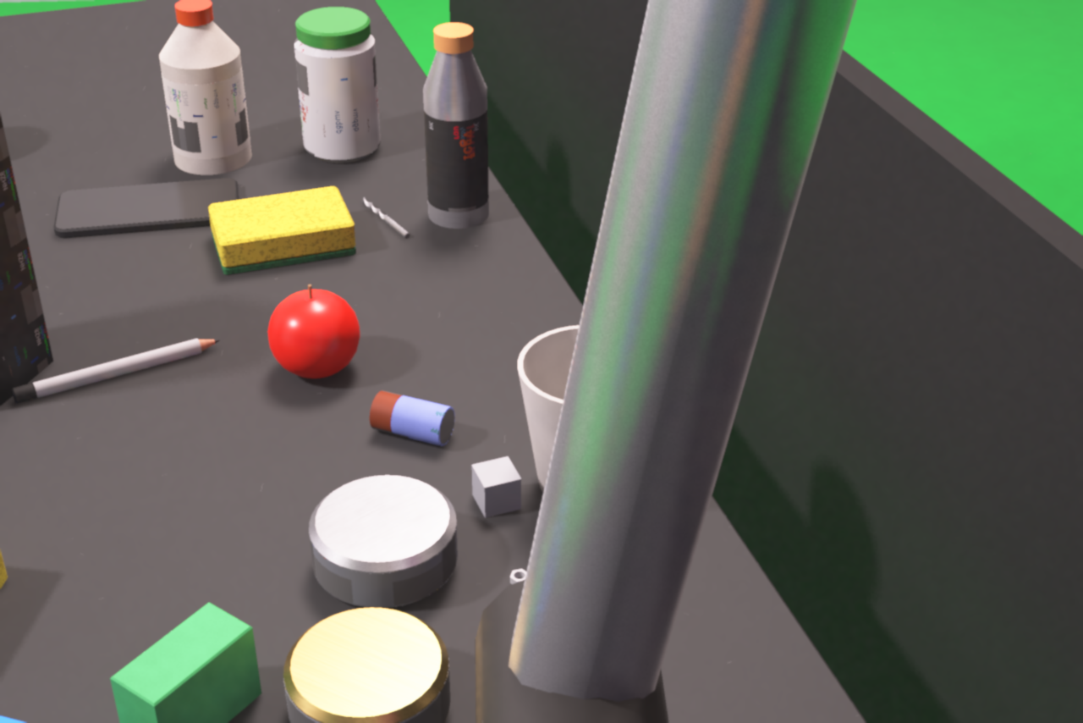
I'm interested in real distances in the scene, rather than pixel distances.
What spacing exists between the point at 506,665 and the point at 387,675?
0.444ft

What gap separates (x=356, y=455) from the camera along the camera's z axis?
3.192 feet

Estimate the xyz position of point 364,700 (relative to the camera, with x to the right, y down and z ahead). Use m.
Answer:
(-0.089, 0.169, 0.751)

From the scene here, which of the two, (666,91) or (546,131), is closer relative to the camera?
(666,91)

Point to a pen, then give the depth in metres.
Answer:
(110,369), 1.037 metres

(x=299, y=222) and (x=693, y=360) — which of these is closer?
(x=693, y=360)

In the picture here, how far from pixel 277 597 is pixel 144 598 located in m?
0.076

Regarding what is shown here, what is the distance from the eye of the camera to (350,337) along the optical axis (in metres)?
1.023

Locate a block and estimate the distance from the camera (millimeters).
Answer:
[497, 487], 912 millimeters

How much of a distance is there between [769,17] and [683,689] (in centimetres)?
44.8

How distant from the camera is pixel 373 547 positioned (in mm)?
846

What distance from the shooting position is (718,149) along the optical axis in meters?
0.481

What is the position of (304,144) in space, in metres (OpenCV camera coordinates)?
(-0.209, -0.191, 1.325)

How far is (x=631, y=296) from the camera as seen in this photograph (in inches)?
20.46

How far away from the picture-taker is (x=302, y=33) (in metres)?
1.257

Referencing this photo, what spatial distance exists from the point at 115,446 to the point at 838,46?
0.642 meters

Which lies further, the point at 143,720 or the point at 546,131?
the point at 546,131

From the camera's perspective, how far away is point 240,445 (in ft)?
3.217

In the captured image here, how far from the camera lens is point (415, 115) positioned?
139.8 cm
